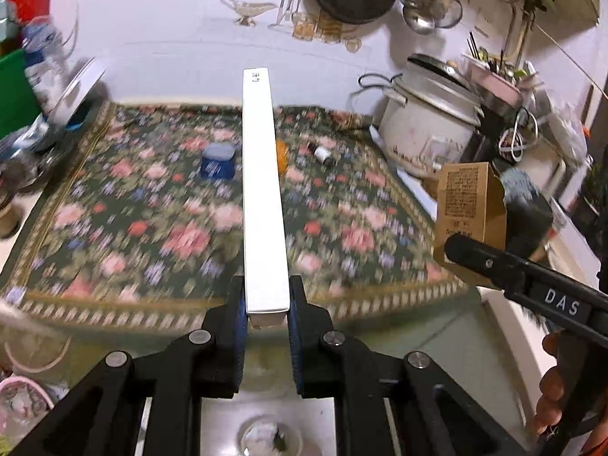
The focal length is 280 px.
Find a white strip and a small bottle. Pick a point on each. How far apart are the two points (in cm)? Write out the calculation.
White strip: pixel (264, 235), depth: about 11.4 cm
Small bottle: pixel (321, 152), depth: about 57.5 cm
Offset across the image: about 18.5 cm
Depth offset = 57.5 - 11.4 = 46.1 cm
Total distance = sqrt(offset across the image^2 + depth offset^2) = sqrt(18.5^2 + 46.1^2) = 49.7 cm
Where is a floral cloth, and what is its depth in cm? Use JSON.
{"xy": [134, 241], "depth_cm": 34.4}
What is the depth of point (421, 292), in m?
0.358
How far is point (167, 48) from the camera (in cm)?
53.6
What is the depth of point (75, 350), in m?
0.218
